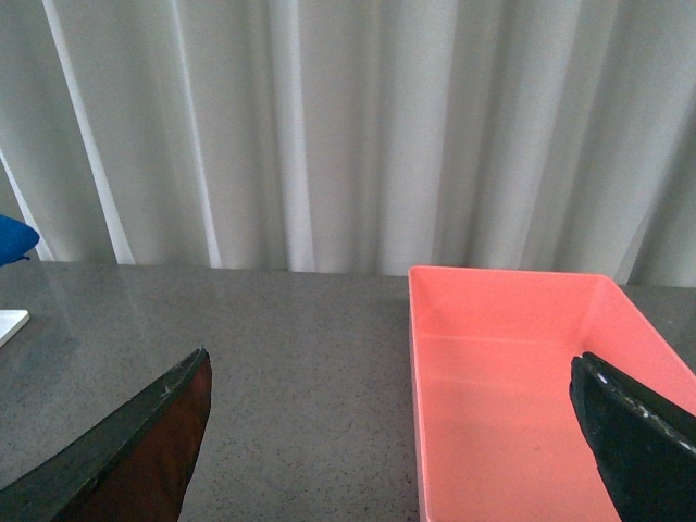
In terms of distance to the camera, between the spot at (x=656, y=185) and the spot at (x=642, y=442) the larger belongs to the spot at (x=656, y=185).
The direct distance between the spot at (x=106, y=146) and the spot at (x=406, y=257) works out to 19.4 inches.
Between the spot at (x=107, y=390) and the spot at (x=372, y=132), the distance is 19.1 inches.
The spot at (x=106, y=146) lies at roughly 25.3 inches from the camera.
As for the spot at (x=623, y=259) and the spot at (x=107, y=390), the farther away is the spot at (x=623, y=259).
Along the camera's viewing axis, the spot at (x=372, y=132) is 25.1 inches out.
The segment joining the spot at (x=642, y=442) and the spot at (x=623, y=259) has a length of 26.9 inches.
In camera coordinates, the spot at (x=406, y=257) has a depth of 28.1 inches.
